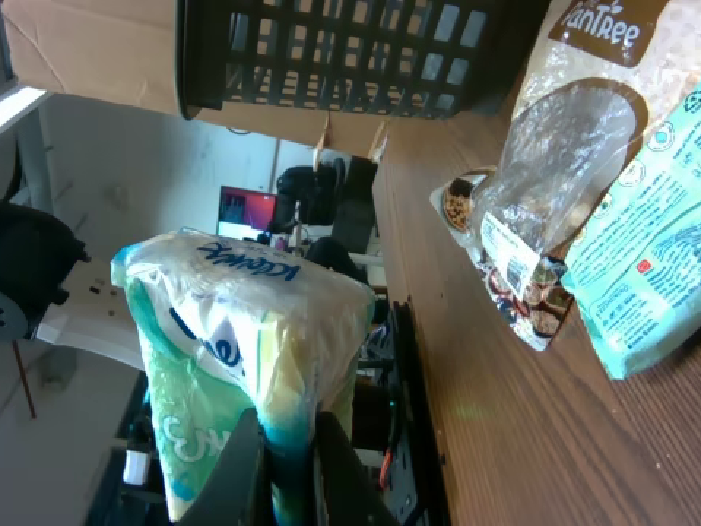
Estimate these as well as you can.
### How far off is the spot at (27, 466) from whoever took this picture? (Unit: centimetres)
429 centimetres

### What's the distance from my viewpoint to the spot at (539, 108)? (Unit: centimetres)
29 centimetres

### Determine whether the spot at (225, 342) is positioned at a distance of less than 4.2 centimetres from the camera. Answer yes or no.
no

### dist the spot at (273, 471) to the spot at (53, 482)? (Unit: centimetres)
556 centimetres

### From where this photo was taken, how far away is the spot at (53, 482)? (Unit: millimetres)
4339 millimetres

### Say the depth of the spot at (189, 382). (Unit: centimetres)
10 centimetres

